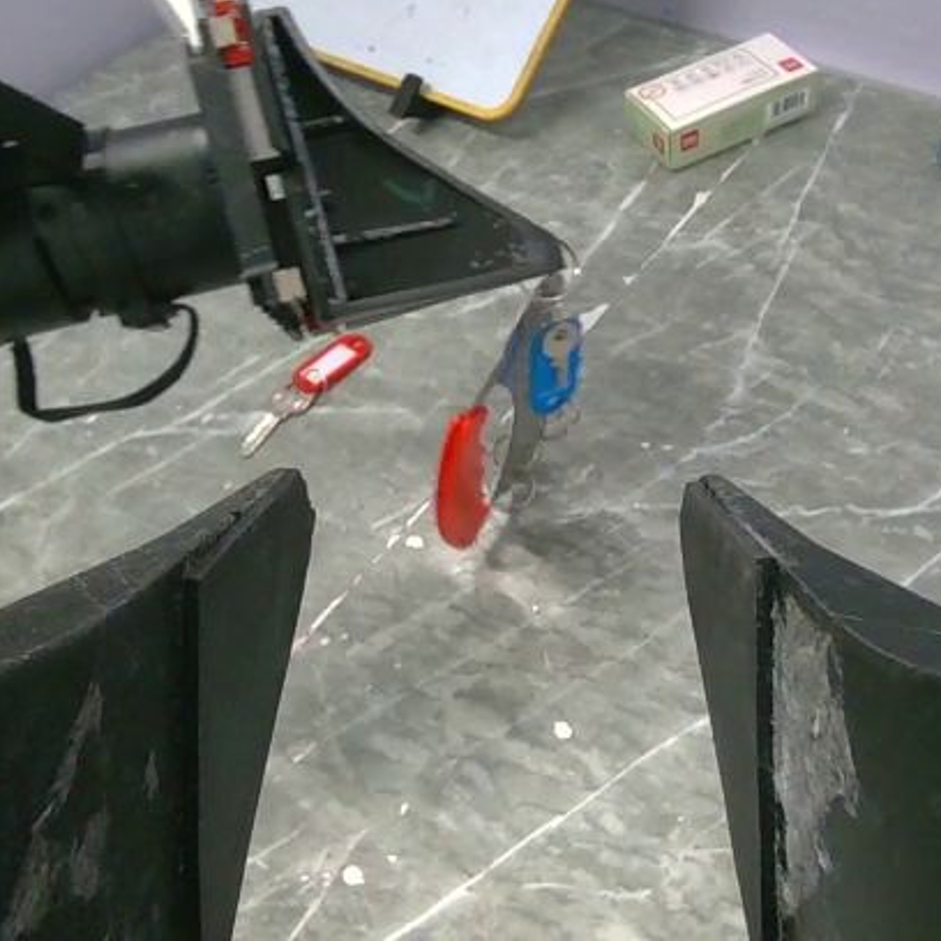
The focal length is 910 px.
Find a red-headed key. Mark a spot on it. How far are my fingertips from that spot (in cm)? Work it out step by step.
Where the fingertips would meet: at (510, 483), depth: about 14.9 cm
Red-headed key: at (324, 370), depth: about 49.5 cm
Forward = object depth - fingertip depth = 49.5 - 14.9 = 34.6 cm
Right of the fingertips: about -10.9 cm
Down from the fingertips: about -2.3 cm
Straight-line distance = sqrt(forward^2 + right^2 + down^2) = sqrt(34.6^2 + (-10.9)^2 + (-2.3)^2) = 36.3 cm
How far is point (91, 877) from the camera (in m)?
0.077
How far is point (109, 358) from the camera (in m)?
0.522
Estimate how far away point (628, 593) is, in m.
0.399
